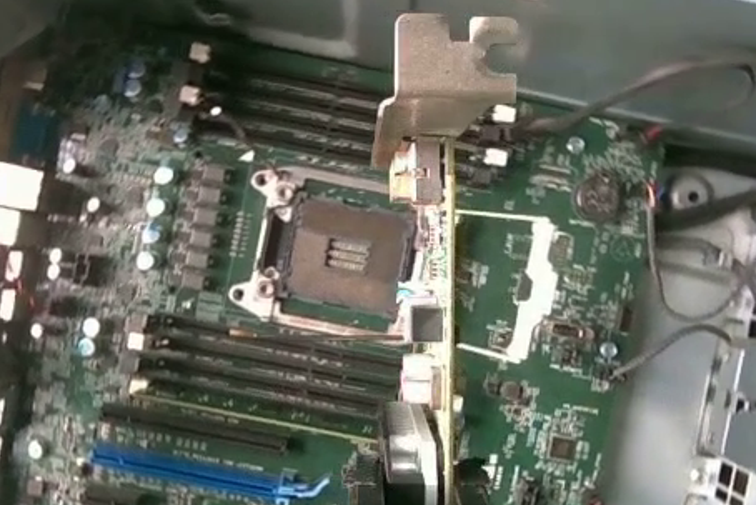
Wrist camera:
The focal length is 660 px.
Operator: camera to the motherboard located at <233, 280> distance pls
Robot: roughly 31.7 centimetres
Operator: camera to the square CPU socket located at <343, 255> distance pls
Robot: roughly 31.6 centimetres
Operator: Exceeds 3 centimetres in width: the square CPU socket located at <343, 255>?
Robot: yes
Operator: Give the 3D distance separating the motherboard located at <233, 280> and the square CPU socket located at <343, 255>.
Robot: roughly 5.4 centimetres
